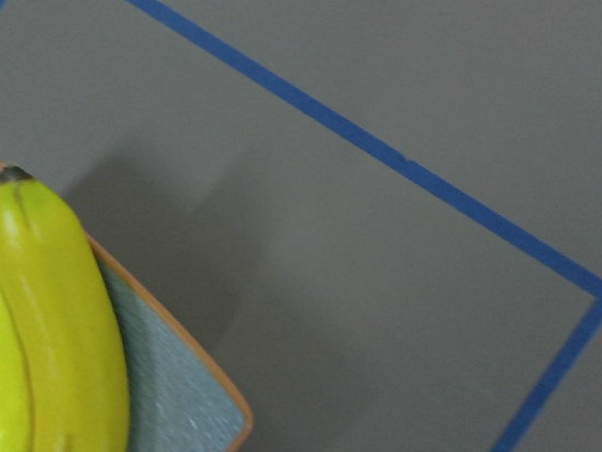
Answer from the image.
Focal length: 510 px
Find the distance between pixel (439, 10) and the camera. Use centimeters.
The z-distance from the camera to pixel (439, 10) is 29.8 centimeters.
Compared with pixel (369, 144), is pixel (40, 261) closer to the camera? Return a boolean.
True
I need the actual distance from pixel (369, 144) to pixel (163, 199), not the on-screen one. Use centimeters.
The direct distance between pixel (369, 144) and pixel (163, 199) works out to 12.7 centimeters.
